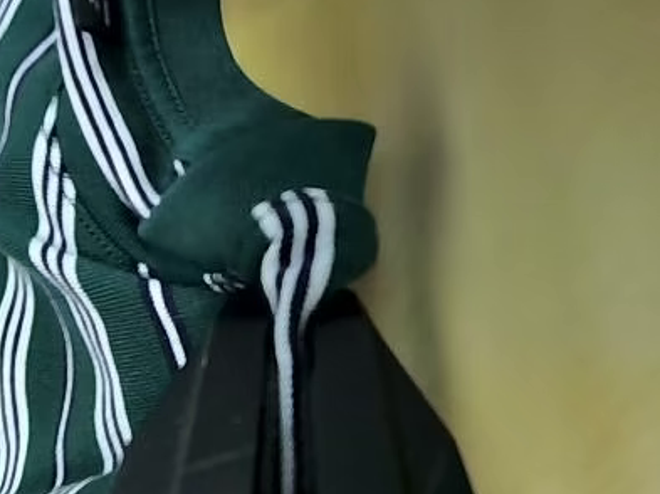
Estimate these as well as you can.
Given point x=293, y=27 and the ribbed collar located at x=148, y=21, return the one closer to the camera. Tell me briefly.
Closer: the ribbed collar located at x=148, y=21
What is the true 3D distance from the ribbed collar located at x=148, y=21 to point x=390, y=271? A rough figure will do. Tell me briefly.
Approximately 8 cm.
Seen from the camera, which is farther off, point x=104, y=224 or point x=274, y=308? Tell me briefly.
The more distant is point x=104, y=224.
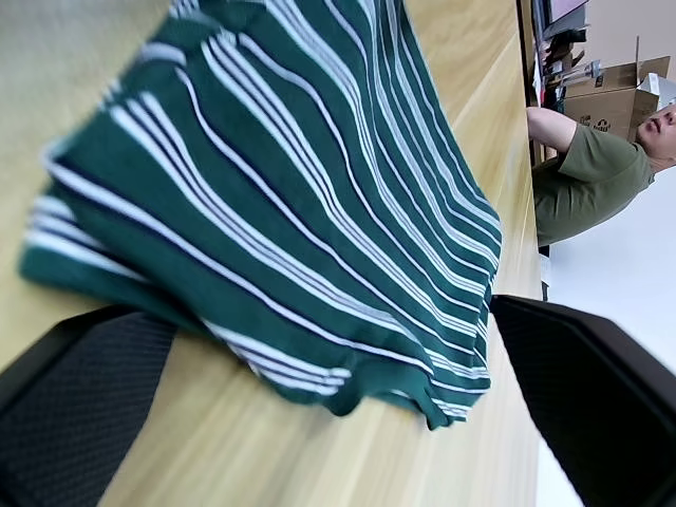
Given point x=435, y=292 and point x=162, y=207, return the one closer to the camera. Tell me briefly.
Closer: point x=162, y=207
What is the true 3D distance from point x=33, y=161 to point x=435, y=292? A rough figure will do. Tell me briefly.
Approximately 21 cm.
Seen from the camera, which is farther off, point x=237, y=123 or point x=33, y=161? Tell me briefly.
The more distant is point x=237, y=123.
